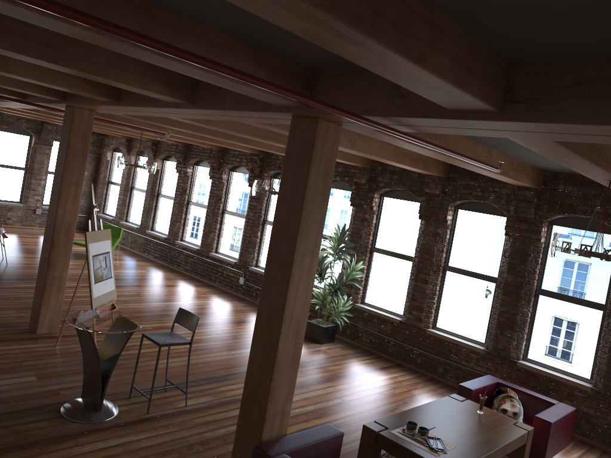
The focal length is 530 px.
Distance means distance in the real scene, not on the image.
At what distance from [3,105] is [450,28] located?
9651mm

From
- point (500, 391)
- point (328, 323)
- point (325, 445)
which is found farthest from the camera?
point (328, 323)

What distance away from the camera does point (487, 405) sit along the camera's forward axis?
650cm

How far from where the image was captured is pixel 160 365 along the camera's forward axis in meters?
6.73

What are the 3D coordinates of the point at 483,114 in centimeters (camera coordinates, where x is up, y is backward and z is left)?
(50, -295, -99)

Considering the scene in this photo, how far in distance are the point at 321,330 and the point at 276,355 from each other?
506cm

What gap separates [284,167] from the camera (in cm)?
416

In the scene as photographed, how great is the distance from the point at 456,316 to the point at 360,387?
6.80 feet

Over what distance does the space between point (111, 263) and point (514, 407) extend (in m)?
5.23

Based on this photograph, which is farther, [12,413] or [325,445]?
[12,413]

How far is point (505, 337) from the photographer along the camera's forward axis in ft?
24.9

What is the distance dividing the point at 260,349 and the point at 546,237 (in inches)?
201

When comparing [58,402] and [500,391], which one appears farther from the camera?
[500,391]

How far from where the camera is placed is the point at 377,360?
8.65m

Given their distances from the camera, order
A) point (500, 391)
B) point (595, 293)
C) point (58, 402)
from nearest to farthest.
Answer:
point (58, 402)
point (500, 391)
point (595, 293)

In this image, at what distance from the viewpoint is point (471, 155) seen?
5799 millimetres

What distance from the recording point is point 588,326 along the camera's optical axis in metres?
7.04

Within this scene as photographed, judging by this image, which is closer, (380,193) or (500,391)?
(500,391)

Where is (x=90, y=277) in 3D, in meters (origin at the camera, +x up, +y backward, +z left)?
(-0.88, -6.38, 2.60)

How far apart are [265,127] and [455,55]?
11.4ft

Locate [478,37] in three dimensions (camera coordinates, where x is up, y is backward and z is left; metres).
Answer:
(0.80, -2.53, -0.83)

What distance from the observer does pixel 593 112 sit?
2562 millimetres

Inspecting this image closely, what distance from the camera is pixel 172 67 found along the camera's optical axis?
323cm
